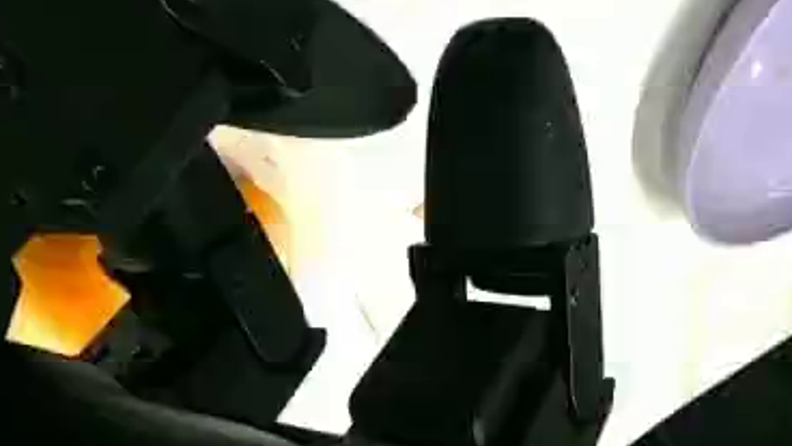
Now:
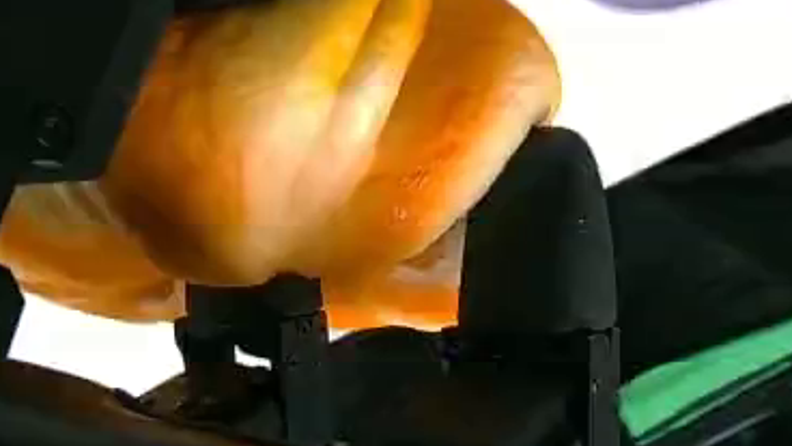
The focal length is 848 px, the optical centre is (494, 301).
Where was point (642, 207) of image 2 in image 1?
[759, 387]
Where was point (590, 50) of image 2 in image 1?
[711, 270]
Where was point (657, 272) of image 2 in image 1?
[783, 445]
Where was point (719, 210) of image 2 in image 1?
out of view
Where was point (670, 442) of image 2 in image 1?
out of view
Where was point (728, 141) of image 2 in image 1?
out of view
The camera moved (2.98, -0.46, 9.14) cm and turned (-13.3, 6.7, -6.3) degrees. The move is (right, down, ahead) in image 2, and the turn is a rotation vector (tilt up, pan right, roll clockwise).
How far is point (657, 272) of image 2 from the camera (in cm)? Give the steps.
Same point in image 1: (783, 445)
Lens distortion: small
With the camera's turn undone = (783, 445) rotated by (13.3, -6.7, 6.3) degrees = (666, 270)
Shift in x = 666 - 657 = 9 px, too small to triangulate
Depth ≈ 91.5 cm
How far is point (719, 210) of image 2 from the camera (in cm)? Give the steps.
Same point in image 1: out of view, so can't triangulate
Depth ≈ 95.8 cm
